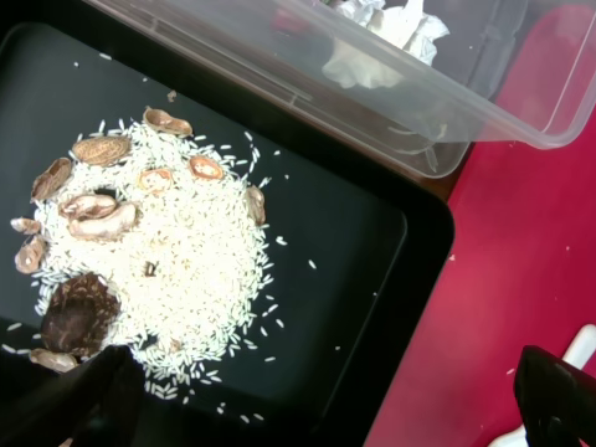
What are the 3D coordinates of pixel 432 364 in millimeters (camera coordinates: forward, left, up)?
(280, -96, -101)

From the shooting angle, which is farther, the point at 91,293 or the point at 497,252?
the point at 497,252

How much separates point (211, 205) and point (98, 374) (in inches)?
6.29

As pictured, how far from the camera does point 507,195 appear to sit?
282 mm

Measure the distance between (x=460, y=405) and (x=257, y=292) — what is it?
17.6 centimetres

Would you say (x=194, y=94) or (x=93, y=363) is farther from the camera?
(x=194, y=94)

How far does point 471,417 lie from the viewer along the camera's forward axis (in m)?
0.291

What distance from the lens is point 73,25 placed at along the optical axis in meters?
0.207

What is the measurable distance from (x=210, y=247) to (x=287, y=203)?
5.2 cm

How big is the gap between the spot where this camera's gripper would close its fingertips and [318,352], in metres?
0.173

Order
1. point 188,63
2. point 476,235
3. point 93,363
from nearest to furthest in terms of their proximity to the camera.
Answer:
point 93,363
point 188,63
point 476,235

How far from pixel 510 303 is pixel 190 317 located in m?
0.228

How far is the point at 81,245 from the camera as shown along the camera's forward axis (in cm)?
22.2

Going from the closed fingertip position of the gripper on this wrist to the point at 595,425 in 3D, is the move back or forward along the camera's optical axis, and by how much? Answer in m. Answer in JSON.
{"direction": "back", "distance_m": 0.032}

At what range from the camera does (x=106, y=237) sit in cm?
22.3

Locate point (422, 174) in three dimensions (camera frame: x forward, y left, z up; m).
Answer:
(0.263, -0.083, 0.033)

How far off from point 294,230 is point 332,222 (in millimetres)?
24

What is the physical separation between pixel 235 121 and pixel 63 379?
0.592 ft

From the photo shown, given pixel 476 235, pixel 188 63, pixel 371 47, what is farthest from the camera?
pixel 476 235

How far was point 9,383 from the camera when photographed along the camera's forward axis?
0.696 feet

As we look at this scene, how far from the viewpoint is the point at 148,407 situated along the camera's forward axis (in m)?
0.241

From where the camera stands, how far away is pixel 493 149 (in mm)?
277

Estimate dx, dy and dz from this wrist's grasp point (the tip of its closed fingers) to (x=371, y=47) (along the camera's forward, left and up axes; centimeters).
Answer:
(5.4, -2.1, 10.0)

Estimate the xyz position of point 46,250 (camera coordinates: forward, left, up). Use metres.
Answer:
(0.221, 0.131, -0.014)

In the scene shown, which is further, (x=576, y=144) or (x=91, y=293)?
(x=576, y=144)

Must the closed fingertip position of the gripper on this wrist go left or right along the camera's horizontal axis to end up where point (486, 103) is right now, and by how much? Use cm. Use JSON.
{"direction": "right", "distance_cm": 7.0}

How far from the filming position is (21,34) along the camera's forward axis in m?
0.213
